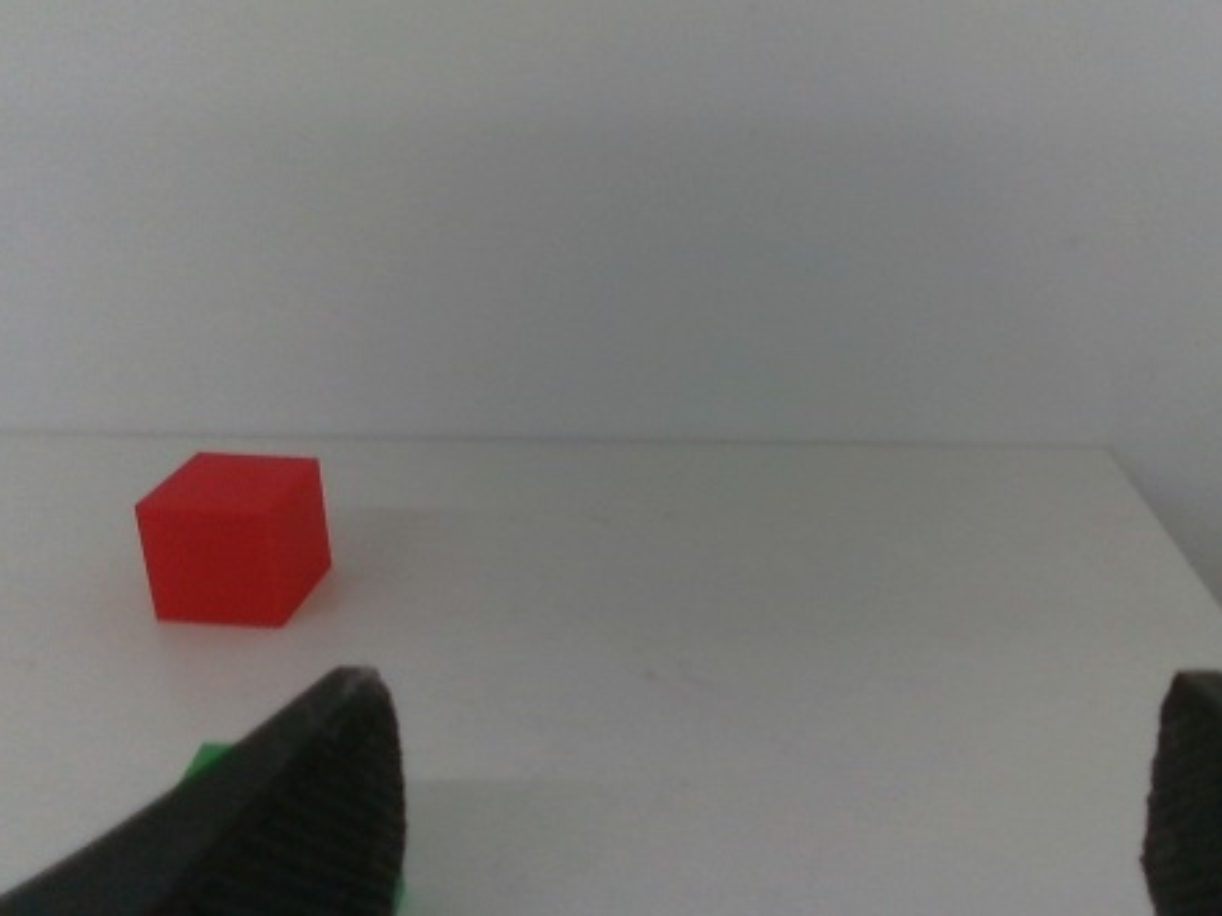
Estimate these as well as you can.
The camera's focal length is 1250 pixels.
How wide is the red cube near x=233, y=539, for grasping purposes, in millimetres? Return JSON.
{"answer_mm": 72}
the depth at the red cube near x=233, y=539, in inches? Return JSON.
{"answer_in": 19.3}
